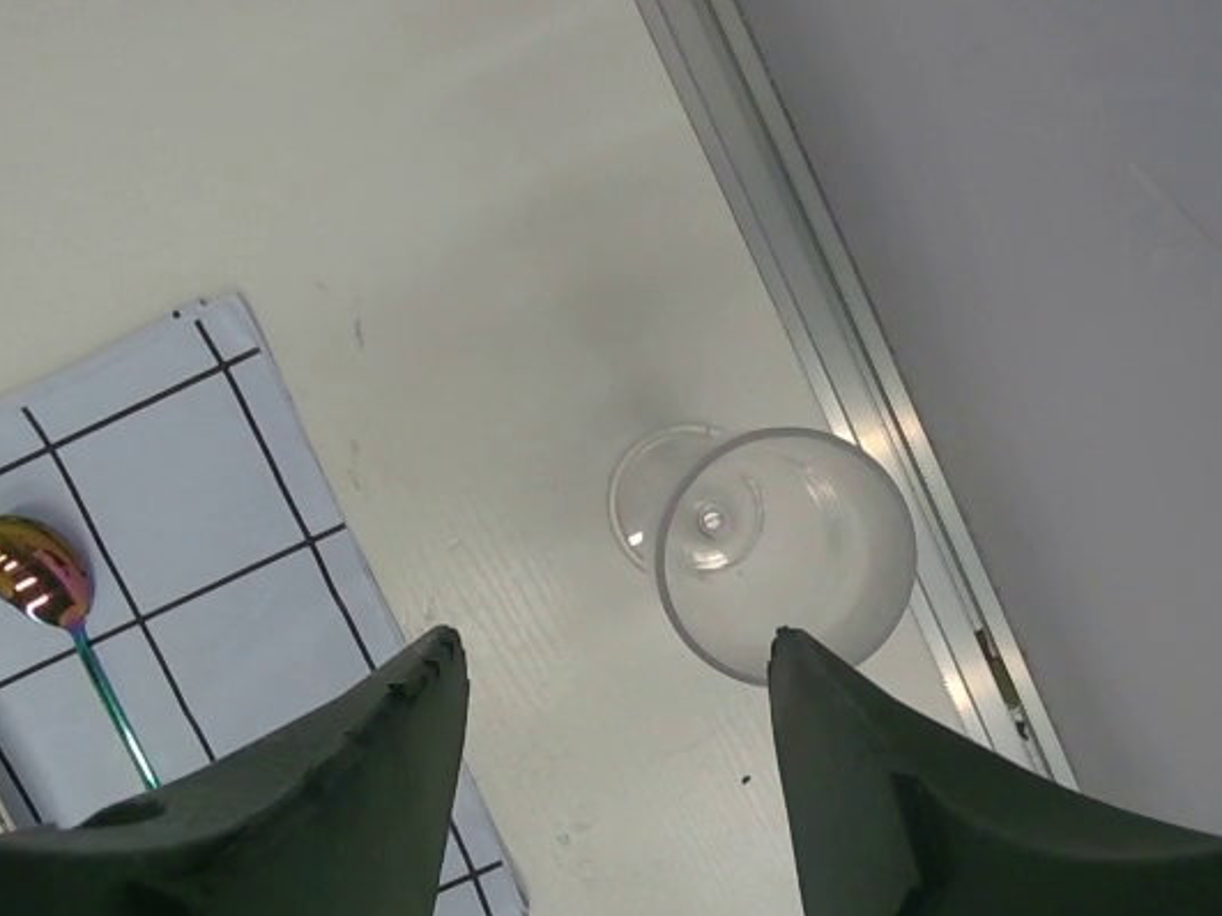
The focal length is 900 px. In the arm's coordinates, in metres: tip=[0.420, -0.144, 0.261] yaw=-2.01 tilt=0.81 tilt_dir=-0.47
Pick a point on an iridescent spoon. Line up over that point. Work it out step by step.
Iridescent spoon: pixel (21, 560)
Where the gripper would land: (605, 539)
Gap right in the picture ≈ -0.237 m
Gap up in the picture ≈ -0.008 m
Picture right, in the arm's axes = (cos(yaw), sin(yaw)) = (cos(-2.01), sin(-2.01)) = (-0.425, -0.905)
Picture up, in the arm's axes = (-sin(yaw), cos(yaw)) = (0.905, -0.425)
Move = gap right · picture right + gap up · picture up = -0.237 · (-0.425, -0.905) + (-0.008) · (0.905, -0.425) = (0.093, 0.218) m
Goal = tip + move = (0.420, -0.144) + (0.093, 0.218) = (0.513, 0.074) m
Distance to move = √(0.093² + 0.218²) = 0.237 m
Lined up before moving (within 0.02 m)? 0.237 ≥ 0.02, so no
